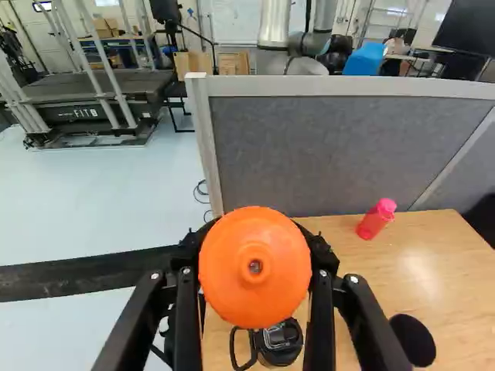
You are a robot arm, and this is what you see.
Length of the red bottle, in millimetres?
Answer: Roughly 168mm.
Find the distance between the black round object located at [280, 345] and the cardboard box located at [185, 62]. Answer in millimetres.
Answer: Looks like 4531mm.
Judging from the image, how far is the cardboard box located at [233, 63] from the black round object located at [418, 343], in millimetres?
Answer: It's about 4567mm.
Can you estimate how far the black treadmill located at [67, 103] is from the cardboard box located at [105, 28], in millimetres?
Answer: Somewhere around 2779mm.
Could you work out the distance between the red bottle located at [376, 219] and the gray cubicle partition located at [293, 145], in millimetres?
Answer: Around 365mm.
